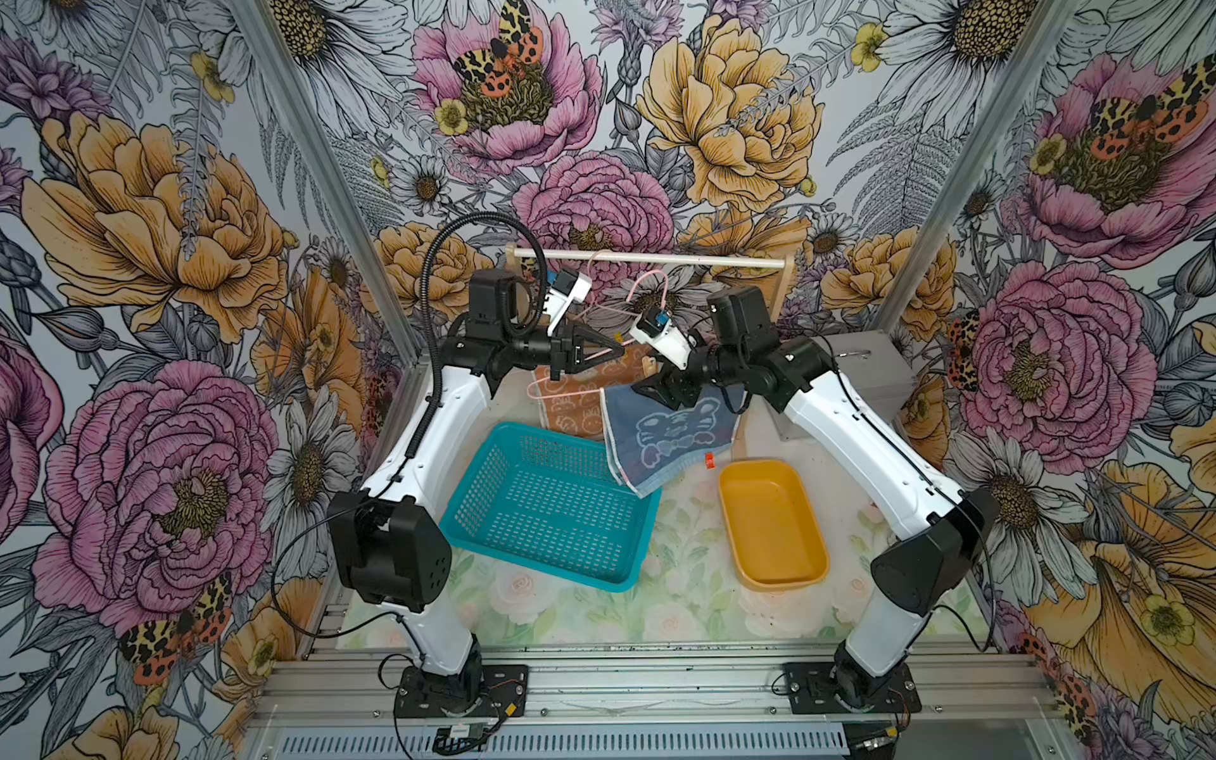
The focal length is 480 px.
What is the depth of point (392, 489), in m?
0.469
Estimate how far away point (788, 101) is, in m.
0.838
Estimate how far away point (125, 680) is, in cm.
55.0
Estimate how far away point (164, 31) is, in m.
0.597
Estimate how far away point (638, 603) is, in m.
0.844
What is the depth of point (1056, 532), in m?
0.745
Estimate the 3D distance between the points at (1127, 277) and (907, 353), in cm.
48.3
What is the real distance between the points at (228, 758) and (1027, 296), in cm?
141.5
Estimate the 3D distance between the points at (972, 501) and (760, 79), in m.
0.734
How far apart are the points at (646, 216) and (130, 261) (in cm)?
78.8
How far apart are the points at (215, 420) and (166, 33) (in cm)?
49.1
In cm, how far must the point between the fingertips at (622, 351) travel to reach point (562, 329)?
9.3
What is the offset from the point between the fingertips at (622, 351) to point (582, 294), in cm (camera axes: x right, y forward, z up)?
-5.3, -4.9, 7.2
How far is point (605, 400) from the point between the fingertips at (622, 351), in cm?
10.8
